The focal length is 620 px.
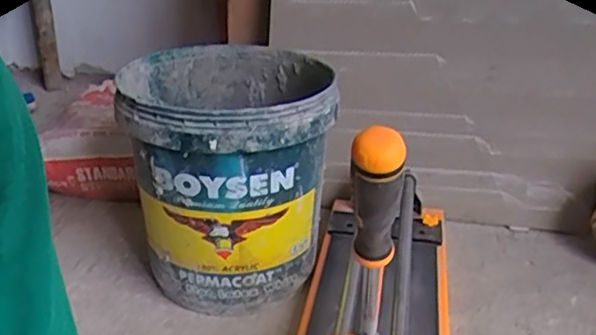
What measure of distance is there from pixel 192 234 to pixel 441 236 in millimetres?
419

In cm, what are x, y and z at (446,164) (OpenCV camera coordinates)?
(27.8, -0.6, 115.8)

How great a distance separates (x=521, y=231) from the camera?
1.093 meters

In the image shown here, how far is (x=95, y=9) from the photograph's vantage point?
1.557 metres

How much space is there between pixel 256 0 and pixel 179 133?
471mm

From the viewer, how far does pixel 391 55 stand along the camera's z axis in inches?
42.20

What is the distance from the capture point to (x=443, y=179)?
1176mm

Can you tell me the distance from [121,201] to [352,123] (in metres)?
0.437

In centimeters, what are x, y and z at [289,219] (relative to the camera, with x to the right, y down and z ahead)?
(-1.1, 6.9, 82.9)

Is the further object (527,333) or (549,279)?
(549,279)

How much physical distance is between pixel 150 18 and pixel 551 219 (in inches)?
39.99

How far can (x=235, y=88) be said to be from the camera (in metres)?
0.985

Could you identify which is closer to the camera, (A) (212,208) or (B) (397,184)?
(B) (397,184)

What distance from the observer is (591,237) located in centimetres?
102.3

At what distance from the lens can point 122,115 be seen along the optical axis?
777mm

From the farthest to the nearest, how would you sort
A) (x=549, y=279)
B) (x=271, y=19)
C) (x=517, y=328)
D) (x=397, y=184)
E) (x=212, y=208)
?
1. (x=271, y=19)
2. (x=549, y=279)
3. (x=517, y=328)
4. (x=212, y=208)
5. (x=397, y=184)

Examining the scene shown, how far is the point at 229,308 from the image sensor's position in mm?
862

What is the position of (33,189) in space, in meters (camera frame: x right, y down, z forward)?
(-0.133, 0.011, 0.311)

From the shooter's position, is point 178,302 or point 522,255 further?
point 522,255

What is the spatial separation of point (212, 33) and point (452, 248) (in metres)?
0.743

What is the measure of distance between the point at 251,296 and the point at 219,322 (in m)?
0.058

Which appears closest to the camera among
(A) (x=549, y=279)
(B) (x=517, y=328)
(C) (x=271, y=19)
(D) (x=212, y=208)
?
(D) (x=212, y=208)

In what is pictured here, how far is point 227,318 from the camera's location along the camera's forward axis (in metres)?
0.872
